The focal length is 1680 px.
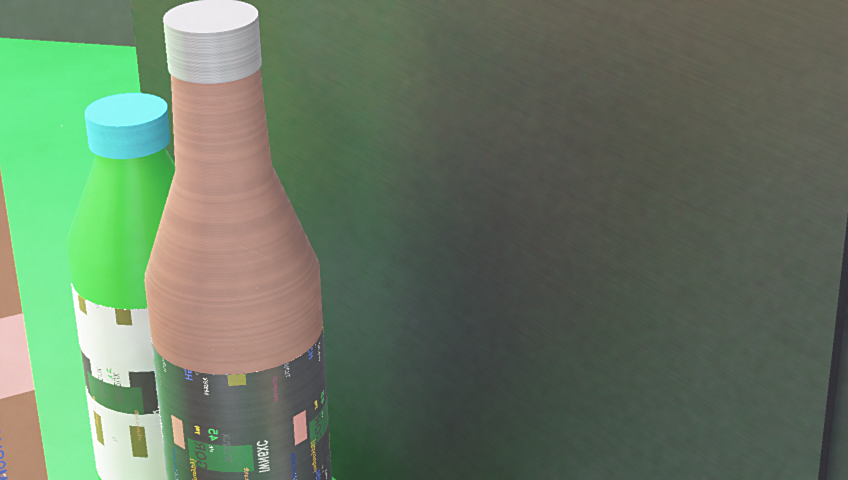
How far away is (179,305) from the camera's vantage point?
0.555m

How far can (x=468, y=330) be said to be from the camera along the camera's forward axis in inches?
22.89

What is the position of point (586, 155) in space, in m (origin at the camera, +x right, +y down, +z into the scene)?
(0.048, -0.025, 0.499)

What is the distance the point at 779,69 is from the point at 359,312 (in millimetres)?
255

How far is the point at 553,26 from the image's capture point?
0.493m

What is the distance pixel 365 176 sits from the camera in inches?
23.88

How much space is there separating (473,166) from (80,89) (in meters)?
0.582

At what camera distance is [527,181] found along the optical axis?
1.728 feet

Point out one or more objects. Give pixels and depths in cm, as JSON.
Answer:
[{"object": "bottle", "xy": [232, 273], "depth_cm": 55.0}]

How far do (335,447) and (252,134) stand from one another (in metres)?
0.192

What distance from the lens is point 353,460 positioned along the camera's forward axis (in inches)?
26.86

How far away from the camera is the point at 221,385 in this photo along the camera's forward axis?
1.853 ft

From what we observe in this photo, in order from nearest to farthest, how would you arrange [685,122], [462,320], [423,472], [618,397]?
[685,122]
[618,397]
[462,320]
[423,472]

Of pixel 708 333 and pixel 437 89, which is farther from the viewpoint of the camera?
pixel 437 89

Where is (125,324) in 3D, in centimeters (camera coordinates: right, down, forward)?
(-11.2, 3.2, 63.1)

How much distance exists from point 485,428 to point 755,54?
0.208 metres

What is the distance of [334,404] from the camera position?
0.681 m

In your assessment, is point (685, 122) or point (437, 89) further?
point (437, 89)
